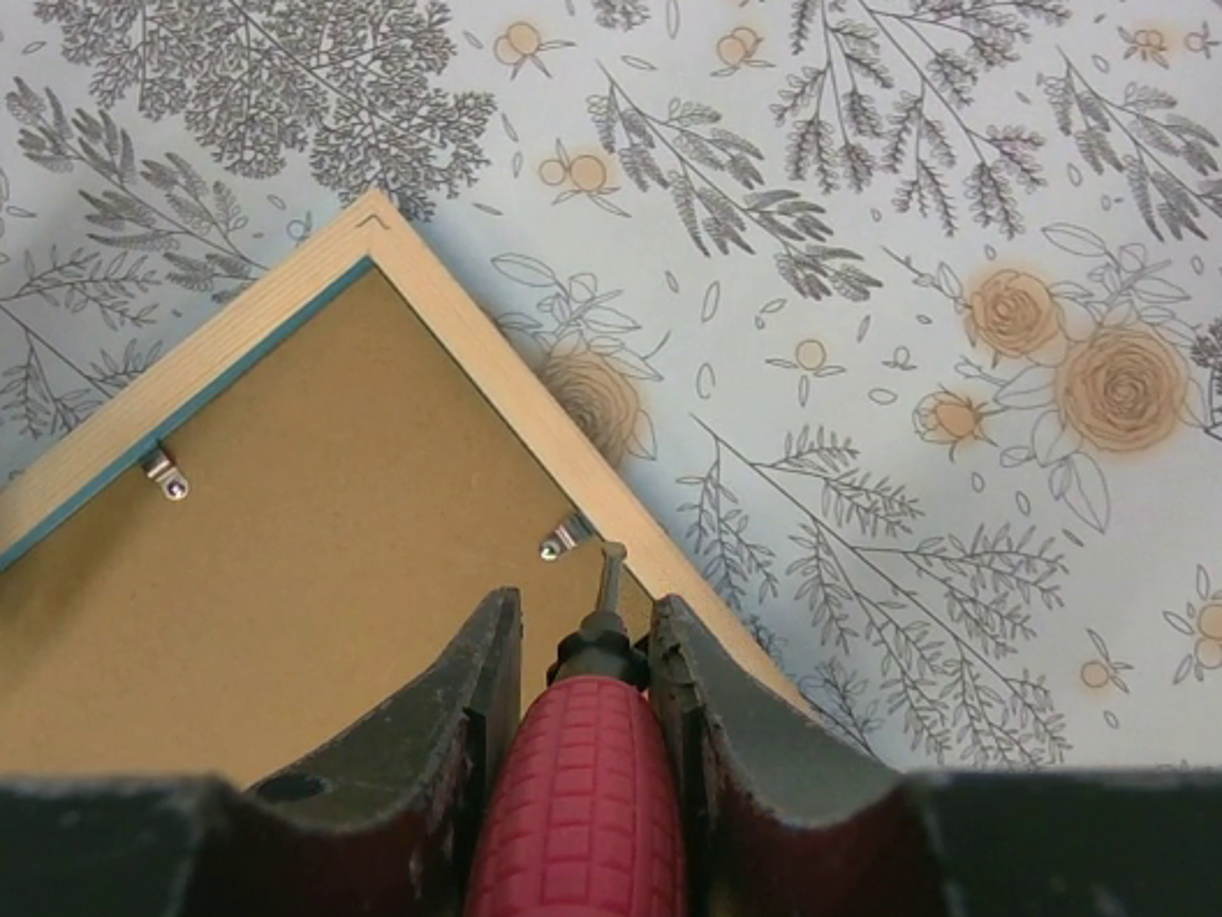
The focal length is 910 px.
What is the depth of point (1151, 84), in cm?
28.4
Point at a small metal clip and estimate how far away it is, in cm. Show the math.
Pixel: (156, 464)
Edge pixels: (149, 454), (186, 496)
Apparent size = √((186 - 149)² + (496 - 454)²) = 56 px
Physical size ≈ 1.7 cm
Distance = focal length · physical size / apparent size = 910 · 1.7 / 56 = 27.6 cm
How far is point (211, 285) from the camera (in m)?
0.280
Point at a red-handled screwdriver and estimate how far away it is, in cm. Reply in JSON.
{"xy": [572, 915], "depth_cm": 8.2}
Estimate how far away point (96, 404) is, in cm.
27.9
